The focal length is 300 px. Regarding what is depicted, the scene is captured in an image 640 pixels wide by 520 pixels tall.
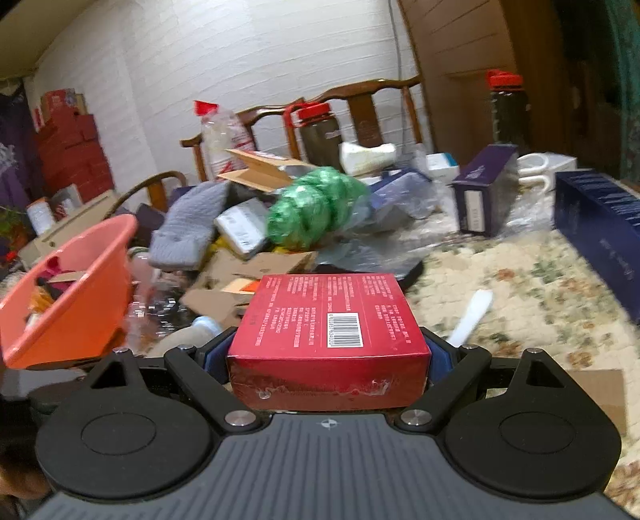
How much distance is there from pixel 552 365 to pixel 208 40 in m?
1.550

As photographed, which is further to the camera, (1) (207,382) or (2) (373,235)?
(2) (373,235)

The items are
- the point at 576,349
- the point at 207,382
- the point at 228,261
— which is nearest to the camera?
the point at 207,382

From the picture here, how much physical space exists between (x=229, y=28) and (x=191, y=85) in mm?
331

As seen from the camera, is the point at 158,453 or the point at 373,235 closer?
the point at 158,453

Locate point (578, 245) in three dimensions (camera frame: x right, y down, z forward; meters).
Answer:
(0.226, -0.014, 0.204)

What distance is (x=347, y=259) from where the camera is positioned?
0.863 ft

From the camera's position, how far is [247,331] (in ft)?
0.386

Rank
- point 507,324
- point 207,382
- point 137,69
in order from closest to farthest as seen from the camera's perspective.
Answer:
point 207,382
point 507,324
point 137,69

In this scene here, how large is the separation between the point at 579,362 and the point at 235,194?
1.160 feet

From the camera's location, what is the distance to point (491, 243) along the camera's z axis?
26.3 centimetres

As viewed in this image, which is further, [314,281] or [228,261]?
[228,261]

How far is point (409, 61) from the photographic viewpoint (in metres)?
1.103

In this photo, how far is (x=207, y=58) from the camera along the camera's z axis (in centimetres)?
106.7

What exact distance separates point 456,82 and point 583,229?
0.892 m

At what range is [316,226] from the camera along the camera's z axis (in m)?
0.264

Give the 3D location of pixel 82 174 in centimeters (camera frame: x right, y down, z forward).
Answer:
(-134.1, -46.6, 114.6)

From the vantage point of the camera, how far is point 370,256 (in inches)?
10.56

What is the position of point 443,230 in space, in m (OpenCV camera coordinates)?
(0.121, -0.033, 0.306)

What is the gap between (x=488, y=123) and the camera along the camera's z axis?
0.716m

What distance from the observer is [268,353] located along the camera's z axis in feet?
0.346

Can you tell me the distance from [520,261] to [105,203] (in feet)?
5.932

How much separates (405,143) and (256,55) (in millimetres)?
794
